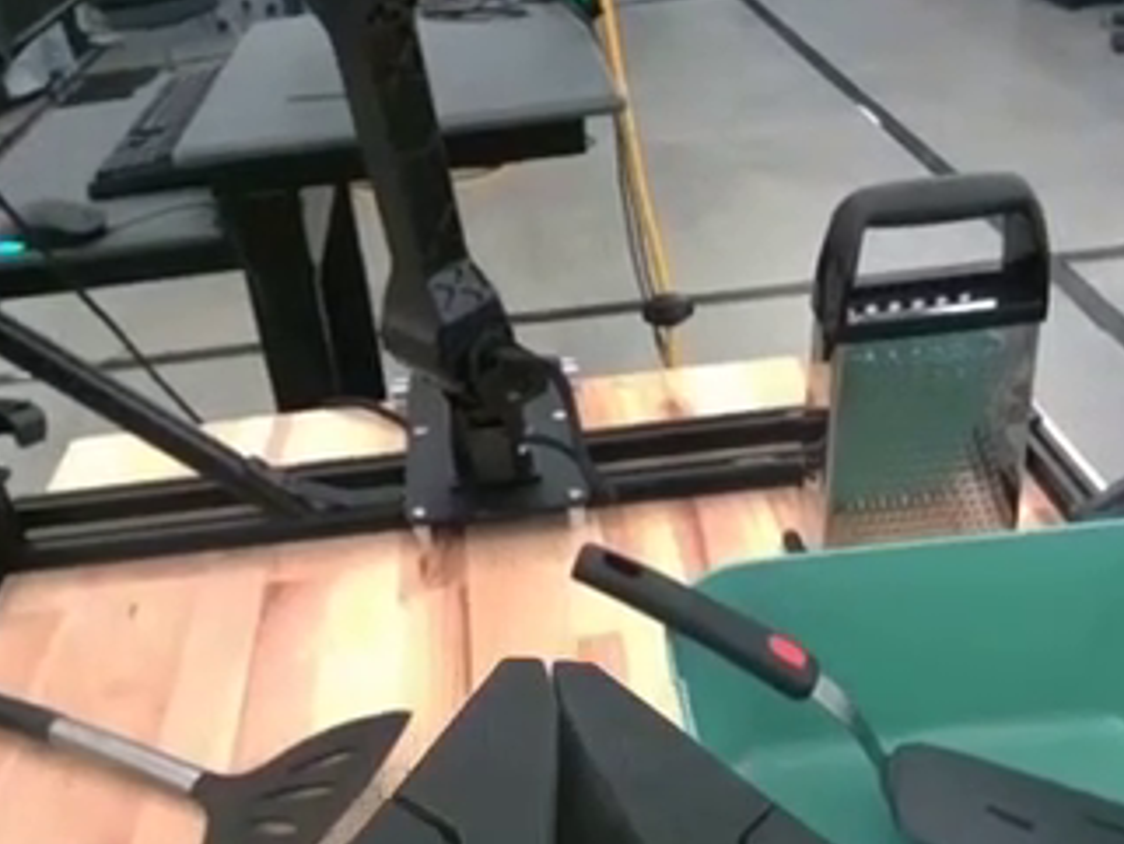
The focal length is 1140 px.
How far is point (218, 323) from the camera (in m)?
3.230
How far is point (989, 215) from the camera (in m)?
0.579
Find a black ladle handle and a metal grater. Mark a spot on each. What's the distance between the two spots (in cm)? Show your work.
Black ladle handle: pixel (695, 614), depth ≈ 50.5 cm
Metal grater: pixel (929, 334), depth ≈ 59.5 cm
Difference across the image ≈ 20.0 cm
Depth difference = 59.5 − 50.5 = 9.0 cm
Distance = √(difference across the image² + depth difference²) = √(20.0² + 9.0²) = 21.9 cm
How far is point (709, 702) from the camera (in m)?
0.557
